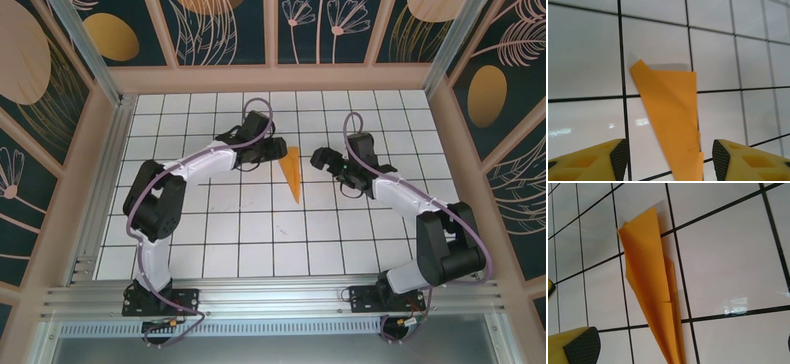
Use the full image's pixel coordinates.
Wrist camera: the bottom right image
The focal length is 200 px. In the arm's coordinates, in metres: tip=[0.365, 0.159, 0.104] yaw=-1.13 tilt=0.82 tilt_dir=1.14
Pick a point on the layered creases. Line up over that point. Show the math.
Layered creases: pixel (655, 291)
Spot straight below the gripper: (755, 314)
Offset right in the picture ≈ -0.111 m
Offset up in the picture ≈ 0.020 m
Picture right, in the arm's axes = (cos(yaw), sin(yaw)) = (cos(-1.13), sin(-1.13)) = (0.427, -0.904)
Picture up, in the arm's axes = (-sin(yaw), cos(yaw)) = (0.904, 0.427)
Move = offset right * picture right + offset up * picture up = -0.111 * (0.427, -0.904) + 0.020 * (0.904, 0.427) = (-0.029, 0.109) m
Goal = tip + move = (0.365, 0.159) + (-0.029, 0.109) = (0.336, 0.268) m
Distance to move = sqrt((-0.029)^2 + 0.109^2) = 0.113 m
Lined up before the move (within 0.02 m)? 0.113 >= 0.02, so no
